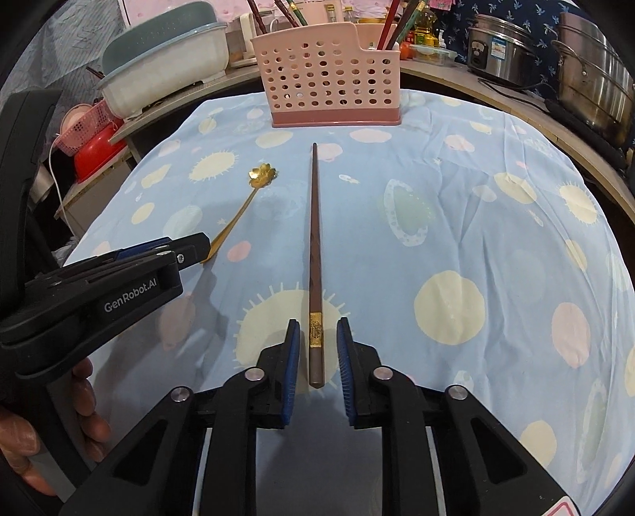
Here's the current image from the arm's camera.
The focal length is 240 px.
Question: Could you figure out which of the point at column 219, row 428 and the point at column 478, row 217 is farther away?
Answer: It would be the point at column 478, row 217.

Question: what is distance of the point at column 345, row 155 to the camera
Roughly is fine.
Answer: Roughly 23 cm from the viewpoint.

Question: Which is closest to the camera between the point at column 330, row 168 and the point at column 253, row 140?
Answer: the point at column 330, row 168

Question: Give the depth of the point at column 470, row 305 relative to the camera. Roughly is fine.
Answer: I'd say 13 cm.

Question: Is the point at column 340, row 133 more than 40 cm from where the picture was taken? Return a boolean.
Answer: false

